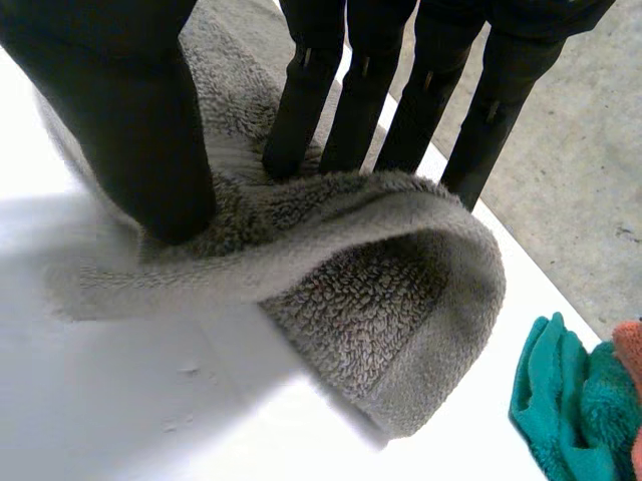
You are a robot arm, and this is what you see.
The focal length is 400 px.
1. Judging from the image, how far is pixel <19, 279> from pixel <46, 341> in centimetres? Answer in JSON.
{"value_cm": 1.7}
2. From the camera's viewpoint, is pixel <306, 465> closer in than pixel <622, 309>? Answer in JSON.
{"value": true}
3. Which one is deeper in the image, pixel <19, 279> or pixel <514, 131>? Answer in JSON.
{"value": "pixel <514, 131>"}
